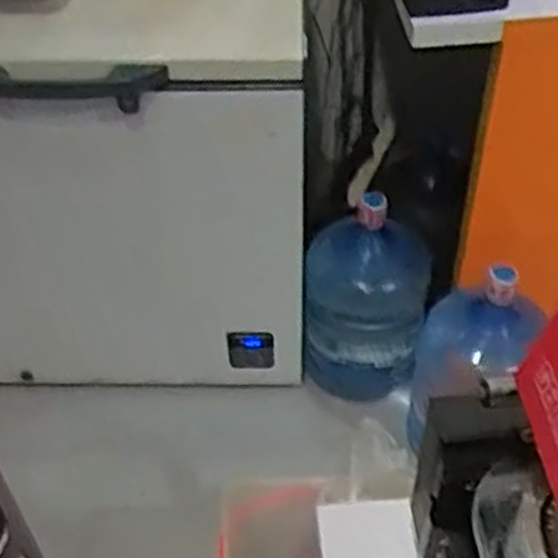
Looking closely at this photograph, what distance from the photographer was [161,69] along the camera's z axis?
4.788 ft

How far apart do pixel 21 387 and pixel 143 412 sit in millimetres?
293

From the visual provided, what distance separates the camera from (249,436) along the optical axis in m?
2.04

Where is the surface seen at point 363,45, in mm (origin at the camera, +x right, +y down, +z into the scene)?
(198, -546, 2069)

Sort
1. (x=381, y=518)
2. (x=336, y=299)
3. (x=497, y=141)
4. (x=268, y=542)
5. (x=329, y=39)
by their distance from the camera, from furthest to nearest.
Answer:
(x=329, y=39) > (x=336, y=299) > (x=497, y=141) > (x=268, y=542) > (x=381, y=518)

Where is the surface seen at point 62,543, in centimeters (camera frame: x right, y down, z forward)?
(-46.0, 56.3, 177.4)

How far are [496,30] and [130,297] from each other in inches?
36.99

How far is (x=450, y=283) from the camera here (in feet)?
5.92

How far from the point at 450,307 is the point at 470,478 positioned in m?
1.17

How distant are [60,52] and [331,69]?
727 millimetres

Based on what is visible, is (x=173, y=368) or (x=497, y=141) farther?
(x=173, y=368)

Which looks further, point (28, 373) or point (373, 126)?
point (373, 126)

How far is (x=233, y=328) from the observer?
6.466 ft

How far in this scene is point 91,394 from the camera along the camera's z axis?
2031mm

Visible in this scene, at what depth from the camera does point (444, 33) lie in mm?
1434

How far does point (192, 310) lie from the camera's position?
1934 millimetres

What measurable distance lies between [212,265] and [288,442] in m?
0.47

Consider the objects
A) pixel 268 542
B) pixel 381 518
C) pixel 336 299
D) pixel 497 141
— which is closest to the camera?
pixel 381 518

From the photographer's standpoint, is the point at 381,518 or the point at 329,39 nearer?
the point at 381,518

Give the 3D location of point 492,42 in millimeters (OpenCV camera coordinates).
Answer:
(358, -392, 1470)

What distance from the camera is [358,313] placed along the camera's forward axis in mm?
1848

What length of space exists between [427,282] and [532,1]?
1.945 feet

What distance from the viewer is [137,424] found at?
2058mm
